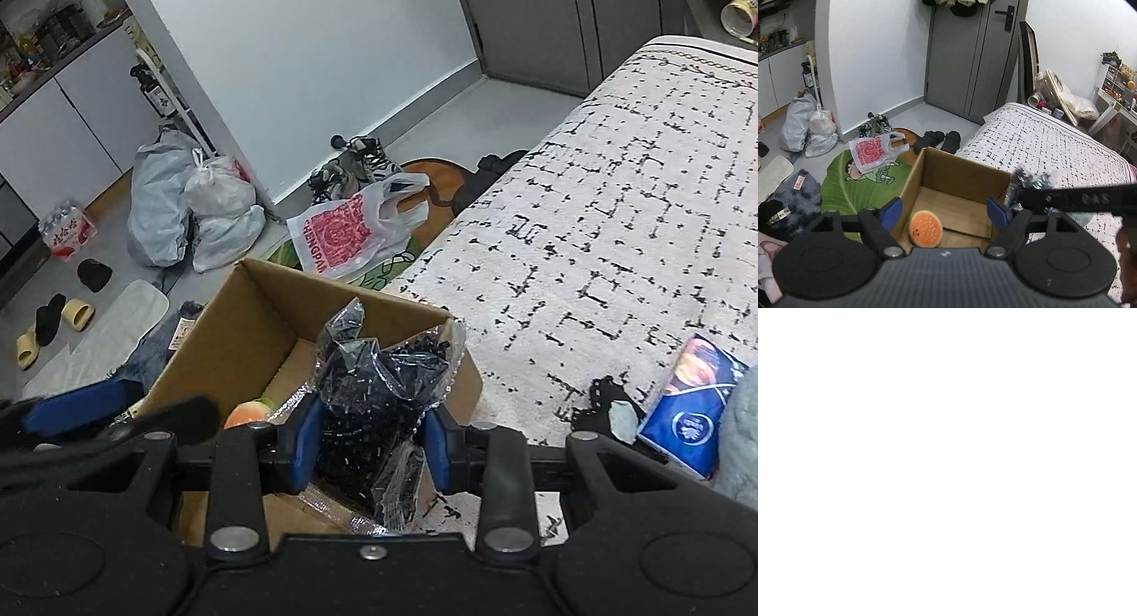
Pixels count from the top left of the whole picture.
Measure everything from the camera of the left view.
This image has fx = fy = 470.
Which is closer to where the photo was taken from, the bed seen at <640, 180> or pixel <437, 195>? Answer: the bed seen at <640, 180>
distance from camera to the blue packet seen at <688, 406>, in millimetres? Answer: 219 millimetres
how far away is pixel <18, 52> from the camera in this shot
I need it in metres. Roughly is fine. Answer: 1.63 metres
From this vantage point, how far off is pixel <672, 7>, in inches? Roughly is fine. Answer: 32 inches
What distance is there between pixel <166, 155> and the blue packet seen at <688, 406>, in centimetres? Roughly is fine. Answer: 143 centimetres
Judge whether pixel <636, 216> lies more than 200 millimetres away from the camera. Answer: yes
